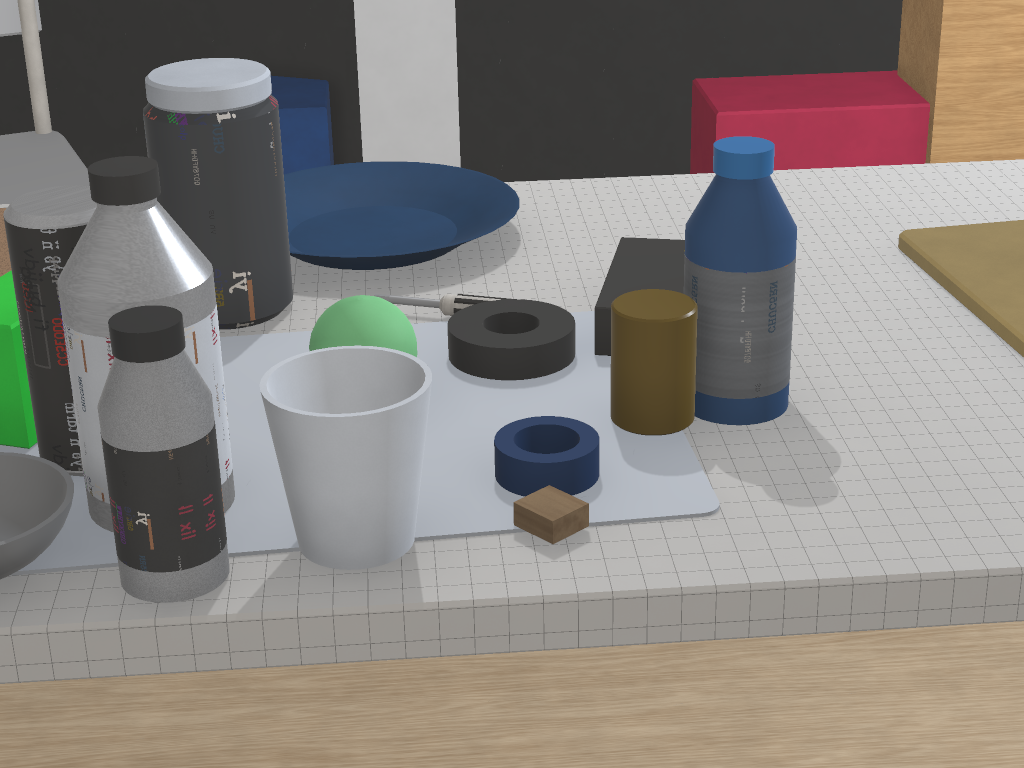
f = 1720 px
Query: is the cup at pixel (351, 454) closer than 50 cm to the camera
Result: No
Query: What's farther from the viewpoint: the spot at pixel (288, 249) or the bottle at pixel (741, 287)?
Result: The spot at pixel (288, 249)
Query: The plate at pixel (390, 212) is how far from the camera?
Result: 118.9 cm
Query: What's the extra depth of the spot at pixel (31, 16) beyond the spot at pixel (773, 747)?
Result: 79.9 cm
